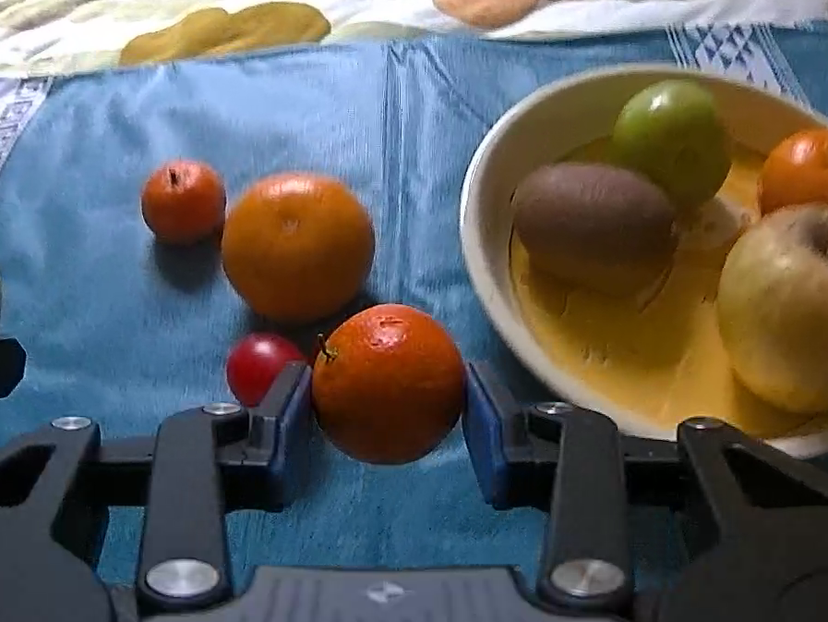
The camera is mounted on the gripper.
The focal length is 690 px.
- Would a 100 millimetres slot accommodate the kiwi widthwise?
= yes
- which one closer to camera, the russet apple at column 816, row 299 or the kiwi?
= russet apple
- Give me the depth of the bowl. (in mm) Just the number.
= 305
